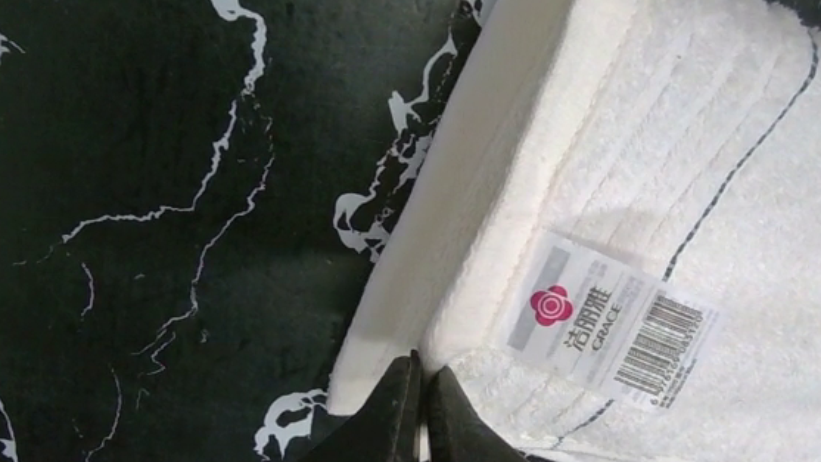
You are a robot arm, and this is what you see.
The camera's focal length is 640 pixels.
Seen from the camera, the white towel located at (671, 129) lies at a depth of 16.6 centimeters.
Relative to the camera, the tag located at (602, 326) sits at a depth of 19.6 centimeters.
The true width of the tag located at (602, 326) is 4.1 centimeters.
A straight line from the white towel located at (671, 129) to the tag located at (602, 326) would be 6.2 centimeters long.
